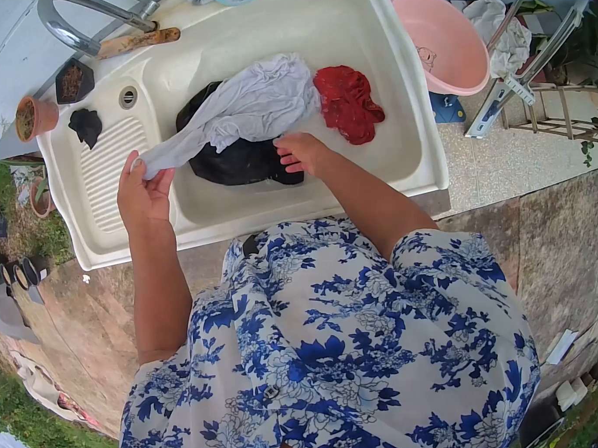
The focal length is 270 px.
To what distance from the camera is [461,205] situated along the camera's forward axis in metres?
1.290

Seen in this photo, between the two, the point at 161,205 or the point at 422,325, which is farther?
the point at 161,205

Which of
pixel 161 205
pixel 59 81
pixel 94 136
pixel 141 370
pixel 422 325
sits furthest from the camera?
pixel 94 136

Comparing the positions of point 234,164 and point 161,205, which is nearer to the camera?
point 161,205

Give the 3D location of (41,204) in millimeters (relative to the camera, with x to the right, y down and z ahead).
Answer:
(-1881, -155, 1306)

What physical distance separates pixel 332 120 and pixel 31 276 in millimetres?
3035

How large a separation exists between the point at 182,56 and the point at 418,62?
554 mm

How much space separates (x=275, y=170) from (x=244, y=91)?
0.213m

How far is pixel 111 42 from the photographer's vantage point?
1.323 feet

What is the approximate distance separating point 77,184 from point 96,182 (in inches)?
3.35

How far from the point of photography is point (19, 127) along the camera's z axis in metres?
0.389

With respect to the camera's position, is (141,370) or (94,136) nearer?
(141,370)

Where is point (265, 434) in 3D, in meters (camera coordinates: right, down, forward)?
(-0.015, 0.142, 0.140)

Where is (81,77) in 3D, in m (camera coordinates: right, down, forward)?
(-0.489, -0.361, 0.407)

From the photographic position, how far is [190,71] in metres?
0.587

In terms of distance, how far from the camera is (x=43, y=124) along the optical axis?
447 millimetres

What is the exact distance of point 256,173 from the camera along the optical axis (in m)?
0.626

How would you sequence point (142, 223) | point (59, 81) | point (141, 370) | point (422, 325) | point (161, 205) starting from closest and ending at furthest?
point (422, 325), point (141, 370), point (142, 223), point (161, 205), point (59, 81)

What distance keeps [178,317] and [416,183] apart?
1.638 ft

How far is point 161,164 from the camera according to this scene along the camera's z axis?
366 mm

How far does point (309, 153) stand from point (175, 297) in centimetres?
32.5

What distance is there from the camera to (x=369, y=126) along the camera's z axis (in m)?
0.612

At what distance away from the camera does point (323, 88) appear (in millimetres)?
600
